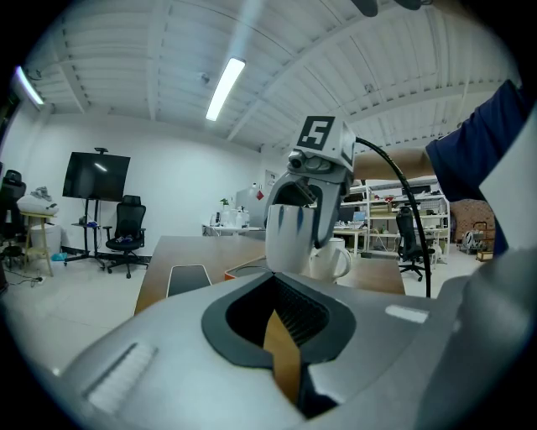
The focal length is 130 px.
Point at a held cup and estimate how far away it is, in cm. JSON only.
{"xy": [293, 238], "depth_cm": 15.4}
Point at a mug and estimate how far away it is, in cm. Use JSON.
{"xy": [333, 259], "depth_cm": 22.2}
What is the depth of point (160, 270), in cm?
21.7
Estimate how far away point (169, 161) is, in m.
2.058
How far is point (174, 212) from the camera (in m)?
2.138
